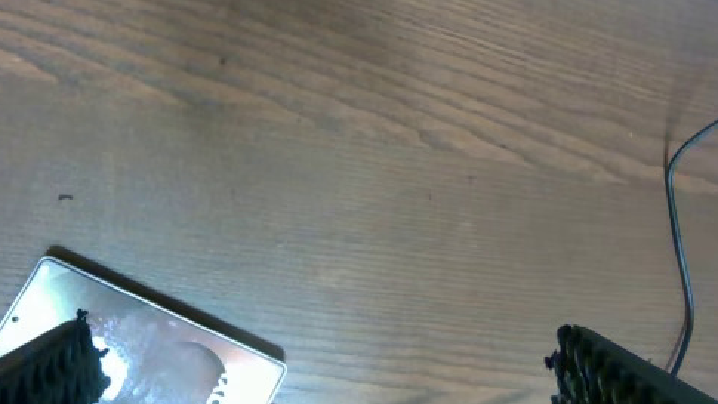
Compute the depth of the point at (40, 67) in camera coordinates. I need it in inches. 10.7 in
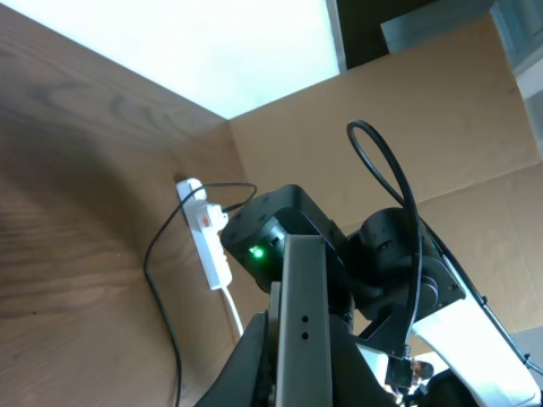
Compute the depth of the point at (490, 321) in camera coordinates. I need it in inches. 11.6 in
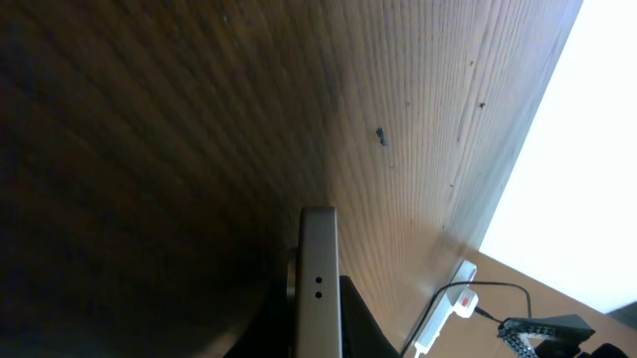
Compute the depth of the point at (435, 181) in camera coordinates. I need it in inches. 7.8 in
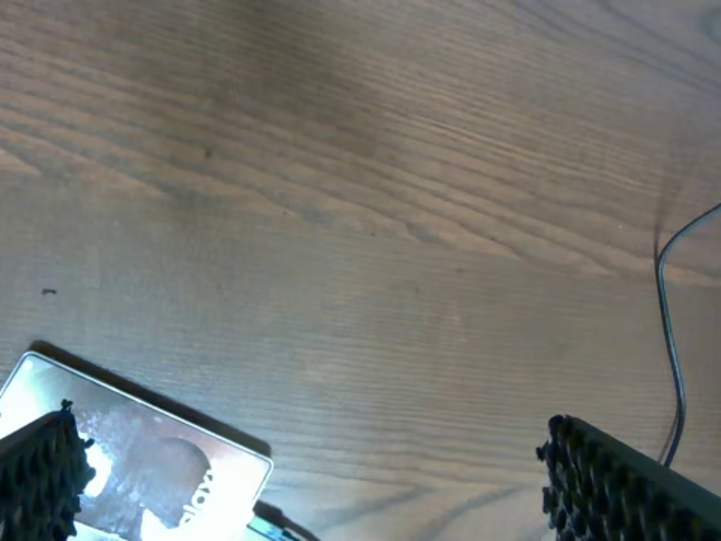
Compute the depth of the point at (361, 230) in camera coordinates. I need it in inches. 13.7 in
